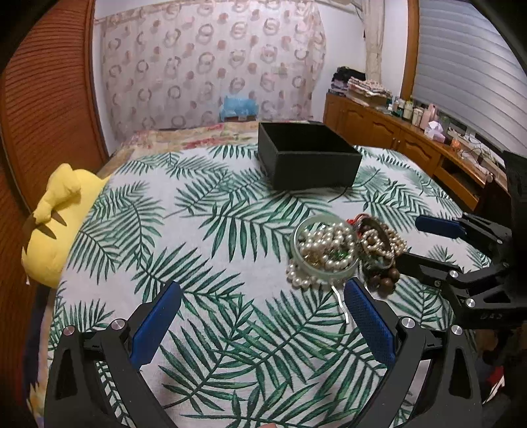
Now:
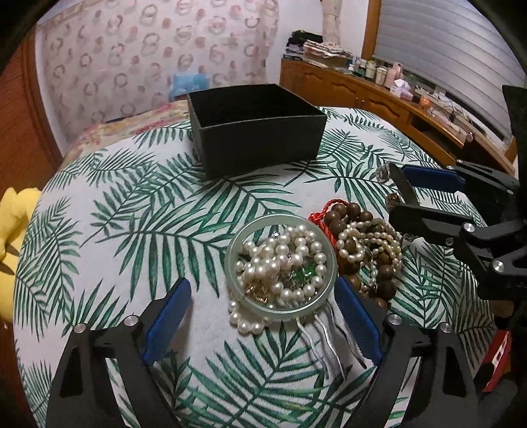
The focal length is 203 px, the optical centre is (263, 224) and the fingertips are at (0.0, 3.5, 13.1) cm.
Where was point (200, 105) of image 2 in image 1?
[275, 134]
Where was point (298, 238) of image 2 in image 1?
[338, 231]
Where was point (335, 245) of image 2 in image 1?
[360, 238]
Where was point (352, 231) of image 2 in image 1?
[373, 232]
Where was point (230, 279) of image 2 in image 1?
[294, 248]
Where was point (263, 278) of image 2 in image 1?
[316, 250]
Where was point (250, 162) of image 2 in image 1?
[306, 182]
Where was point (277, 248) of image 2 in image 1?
[325, 235]
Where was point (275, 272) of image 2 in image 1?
[324, 247]
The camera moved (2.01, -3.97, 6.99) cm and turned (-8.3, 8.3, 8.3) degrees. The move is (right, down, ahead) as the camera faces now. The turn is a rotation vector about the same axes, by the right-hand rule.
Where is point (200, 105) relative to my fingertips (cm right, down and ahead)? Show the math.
Same point in image 1: (275, 134)
Lens distortion: too large to triangulate
Estimated depth: about 22.5 cm
Right of the camera: about -8.4 cm
Down from the camera: about -15.7 cm
From the fingertips = (right, down, depth) - fingertips = (-8.4, -15.7, 22.5) - (0.0, 3.5, 13.1) = (-8.4, -19.2, 9.4) cm
Is that point where the fingertips would close? no
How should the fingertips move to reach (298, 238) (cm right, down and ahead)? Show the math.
Same point in image 1: (338, 231)
Lens distortion: small
Without the rotation = (338, 231) rotated by (8.3, -8.3, -8.3) degrees = (305, 193)
Disparity in y = 193 - 238 = -45 px
Pixels from centre = 193 - 224 = -31 px
Depth = (focal length * move down - pixels from centre * move ahead) / disparity = (203 * (-3.97) - (-31) * 6.99) / (-45) = (-805.91 - (-216.69)) / (-45) = -589.22 / (-45) = 13.1 cm
Right of the camera = (x - centre x) * depth / focal length = (298 - 263) * 13.1 / 203 = 2.3 cm
Down from the camera = (y - centre y) * depth / focal length = (238 - 224) * 13.1 / 203 = 0.9 cm
From the fingertips = (right, down, depth) - fingertips = (2.3, 0.9, 13.1) - (0.0, 3.5, 13.1) = (2.3, -2.6, 0.0) cm
Is that point where the fingertips would close? no
